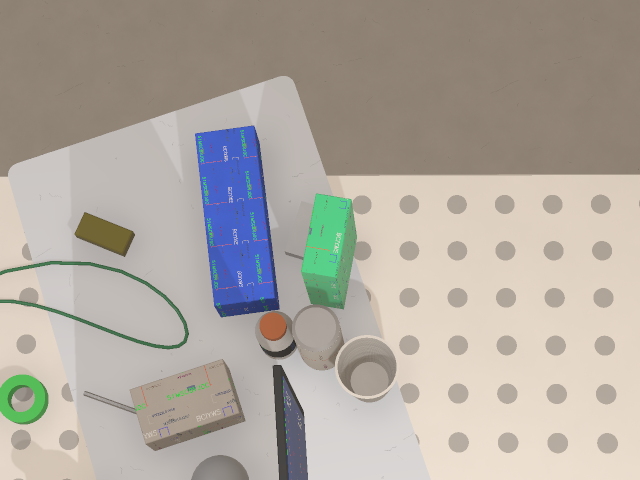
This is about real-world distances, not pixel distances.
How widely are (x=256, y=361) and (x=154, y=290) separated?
14.9 cm

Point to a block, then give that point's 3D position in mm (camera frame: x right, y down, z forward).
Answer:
(104, 234), at (-256, -7, 1966)

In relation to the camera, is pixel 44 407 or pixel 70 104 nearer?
pixel 44 407

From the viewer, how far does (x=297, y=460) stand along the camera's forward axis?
163.7 cm

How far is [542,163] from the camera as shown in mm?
2913

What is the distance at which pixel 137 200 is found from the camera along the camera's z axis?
1.994 meters

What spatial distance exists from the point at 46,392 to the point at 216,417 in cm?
22.2

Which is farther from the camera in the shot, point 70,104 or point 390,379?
point 70,104

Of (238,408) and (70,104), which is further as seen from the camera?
(70,104)

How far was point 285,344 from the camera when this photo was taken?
6.141ft

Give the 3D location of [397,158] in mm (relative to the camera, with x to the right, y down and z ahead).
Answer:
(138, -145, 2931)

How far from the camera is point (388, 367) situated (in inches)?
74.62

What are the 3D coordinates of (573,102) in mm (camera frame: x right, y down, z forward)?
(451, -244, 2937)

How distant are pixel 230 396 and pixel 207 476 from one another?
0.093 meters

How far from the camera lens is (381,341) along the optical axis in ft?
6.011

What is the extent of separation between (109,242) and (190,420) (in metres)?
0.250

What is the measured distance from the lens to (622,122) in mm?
2923

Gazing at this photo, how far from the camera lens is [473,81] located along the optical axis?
9.700 feet
